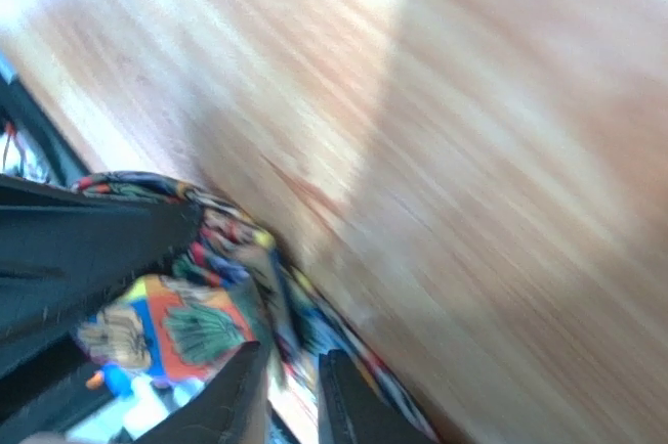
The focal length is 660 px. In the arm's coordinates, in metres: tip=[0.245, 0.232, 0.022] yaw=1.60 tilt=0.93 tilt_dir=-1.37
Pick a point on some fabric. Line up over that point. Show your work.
Fabric: pixel (231, 261)
Where the gripper would land: (333, 327)
Offset right in the picture: about -0.025 m
Offset up in the picture: about 0.007 m
Picture right, in the arm's axes = (cos(yaw), sin(yaw)) = (cos(1.60), sin(1.60)) = (-0.029, 1.000)
Picture up, in the arm's axes = (-sin(yaw), cos(yaw)) = (-1.000, -0.029)
Move = offset right * picture right + offset up * picture up = -0.025 * (-0.029, 1.000) + 0.007 * (-1.000, -0.029) = (-0.006, -0.025) m
Target = tip + move = (0.245, 0.232) + (-0.006, -0.025) = (0.239, 0.207) m
Length of the move = sqrt((-0.006)^2 + (-0.025)^2) = 0.026 m
Lined up before moving (within 0.02 m)? 0.026 >= 0.02, so no
